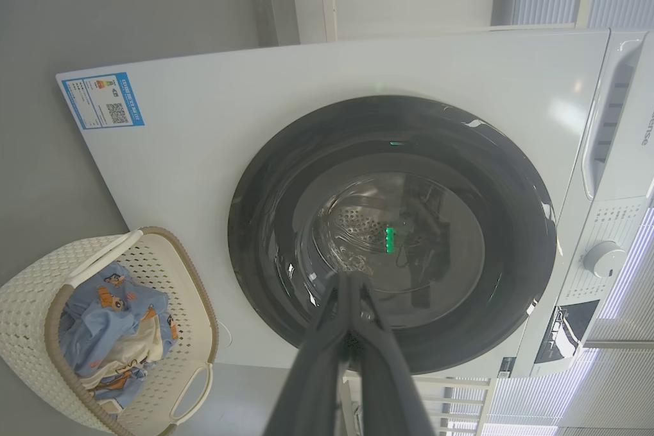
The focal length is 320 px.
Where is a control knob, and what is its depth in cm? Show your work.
Location: (604, 259)
Edge pixels: (593, 274), (617, 243)
Span in pixels = √((617 - 593)² + (274 - 243)²) = 39 px
True span ≈ 5.3 cm
Distance = focal length · true span / span in pixels = 320 · 5.3 / 39 = 43.5 cm
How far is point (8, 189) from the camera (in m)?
0.355
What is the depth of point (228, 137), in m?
0.399
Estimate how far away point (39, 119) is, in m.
0.389
